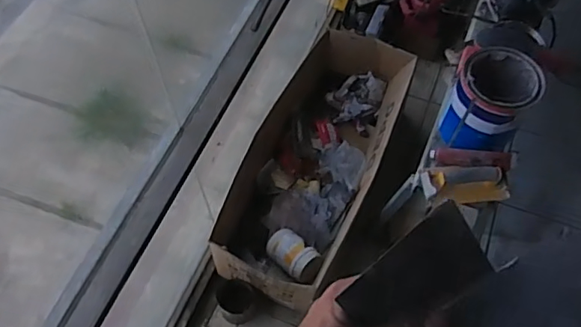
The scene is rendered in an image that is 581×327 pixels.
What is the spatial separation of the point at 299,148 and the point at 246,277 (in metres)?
0.469

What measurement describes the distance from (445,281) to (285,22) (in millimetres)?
1711

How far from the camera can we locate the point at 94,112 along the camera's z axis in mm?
2409

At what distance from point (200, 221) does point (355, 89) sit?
2.128 feet

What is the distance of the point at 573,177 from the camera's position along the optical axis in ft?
5.512

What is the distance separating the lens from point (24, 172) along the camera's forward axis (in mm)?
2318

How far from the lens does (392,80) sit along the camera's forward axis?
167.7 centimetres

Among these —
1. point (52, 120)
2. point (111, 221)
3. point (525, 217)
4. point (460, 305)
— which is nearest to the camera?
point (460, 305)

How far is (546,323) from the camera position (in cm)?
34.5

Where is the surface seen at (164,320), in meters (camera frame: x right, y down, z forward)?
(-0.348, 0.434, 1.435)

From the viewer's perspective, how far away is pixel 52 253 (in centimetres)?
215.1

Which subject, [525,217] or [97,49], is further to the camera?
[97,49]

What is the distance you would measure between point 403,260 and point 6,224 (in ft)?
7.381

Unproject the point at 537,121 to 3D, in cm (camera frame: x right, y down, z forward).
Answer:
(78.7, -13.3, 166.4)

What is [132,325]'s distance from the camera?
4.742ft

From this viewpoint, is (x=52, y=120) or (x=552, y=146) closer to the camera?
(x=552, y=146)

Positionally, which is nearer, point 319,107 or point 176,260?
point 176,260

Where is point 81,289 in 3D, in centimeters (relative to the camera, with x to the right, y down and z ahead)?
(-36.3, 22.0, 90.1)

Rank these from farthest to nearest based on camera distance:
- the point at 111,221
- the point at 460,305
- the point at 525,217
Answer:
1. the point at 525,217
2. the point at 111,221
3. the point at 460,305

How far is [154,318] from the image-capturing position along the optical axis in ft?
4.744

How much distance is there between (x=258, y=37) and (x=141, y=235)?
0.525 metres

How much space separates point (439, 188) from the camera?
1.145m

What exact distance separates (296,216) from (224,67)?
22.72 inches
